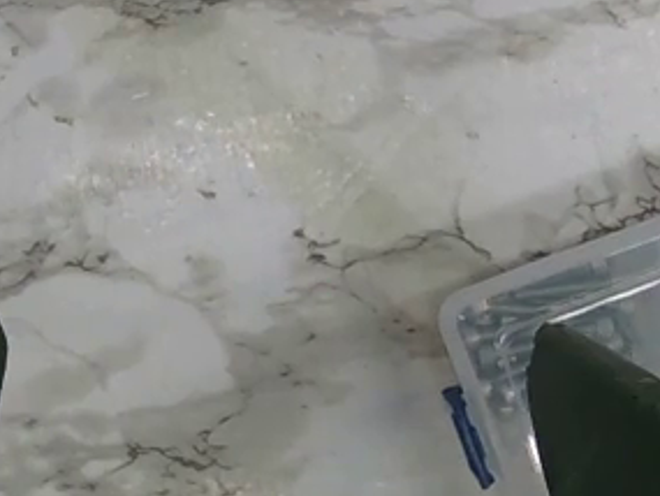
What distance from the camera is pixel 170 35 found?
299mm

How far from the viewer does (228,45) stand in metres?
0.30

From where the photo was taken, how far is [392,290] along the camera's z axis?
30.5 centimetres

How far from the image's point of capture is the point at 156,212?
0.30 meters

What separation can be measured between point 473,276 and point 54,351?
0.470ft

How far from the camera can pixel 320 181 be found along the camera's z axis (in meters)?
0.30

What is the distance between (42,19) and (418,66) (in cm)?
12.6

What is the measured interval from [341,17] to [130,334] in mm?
127

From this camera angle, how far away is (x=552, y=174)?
11.99 inches

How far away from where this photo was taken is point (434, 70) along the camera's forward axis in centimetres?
30.2

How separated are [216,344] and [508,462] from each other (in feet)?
0.35

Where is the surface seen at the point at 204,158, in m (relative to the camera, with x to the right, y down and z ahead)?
(-0.042, -0.030, 0.301)

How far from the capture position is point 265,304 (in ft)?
1.00

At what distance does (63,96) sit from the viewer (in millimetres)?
299

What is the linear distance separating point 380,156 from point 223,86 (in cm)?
5.7

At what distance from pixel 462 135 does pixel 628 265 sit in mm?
70

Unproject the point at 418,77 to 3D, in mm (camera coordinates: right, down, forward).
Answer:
(29, -57, 302)

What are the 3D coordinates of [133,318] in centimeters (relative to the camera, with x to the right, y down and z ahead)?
(-6.6, 2.4, 30.4)
